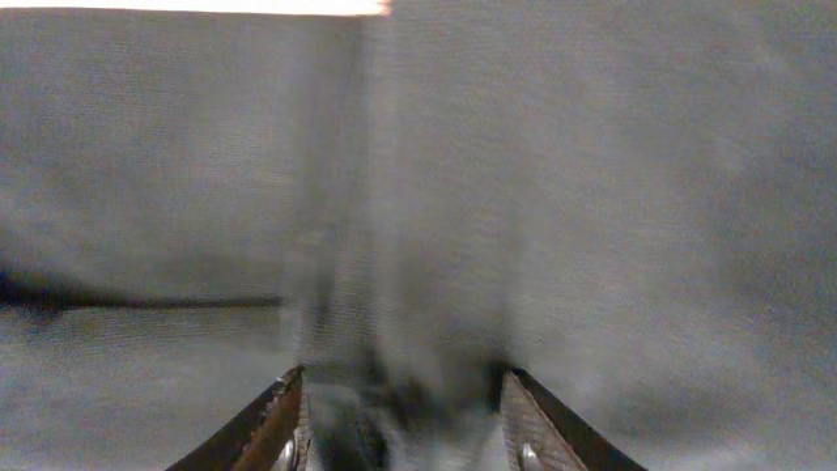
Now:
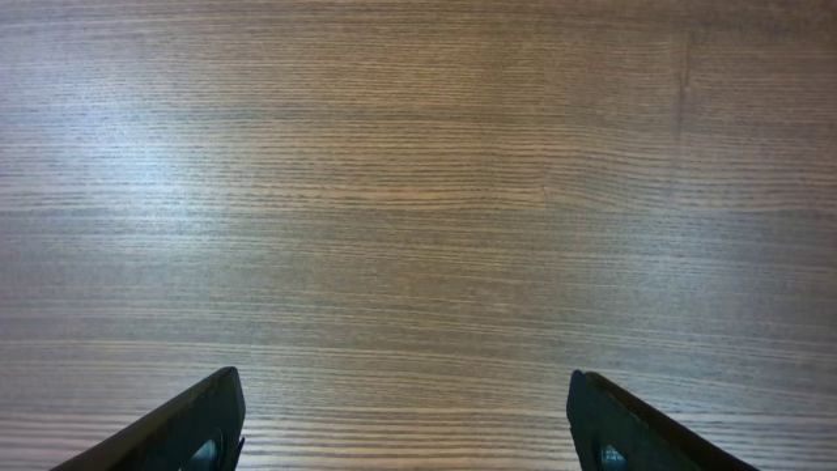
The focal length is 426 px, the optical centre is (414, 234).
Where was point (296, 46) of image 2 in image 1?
out of view
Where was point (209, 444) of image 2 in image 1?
on the gripper
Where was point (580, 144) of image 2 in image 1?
out of view
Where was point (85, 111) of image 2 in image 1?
out of view
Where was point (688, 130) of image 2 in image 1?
out of view
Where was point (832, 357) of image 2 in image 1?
out of view
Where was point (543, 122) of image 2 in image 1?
out of view
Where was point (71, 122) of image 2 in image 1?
out of view
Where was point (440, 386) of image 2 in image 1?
out of view
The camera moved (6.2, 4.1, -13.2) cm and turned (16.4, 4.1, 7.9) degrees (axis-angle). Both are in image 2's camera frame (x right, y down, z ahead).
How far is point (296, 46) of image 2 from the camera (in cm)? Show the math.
In image 1: out of view, so can't triangulate
Depth by eye ≈ 24.5 cm
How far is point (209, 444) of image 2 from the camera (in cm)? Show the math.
In image 1: it moves with the camera, so can't triangulate
Depth by eye ≈ 8.0 cm
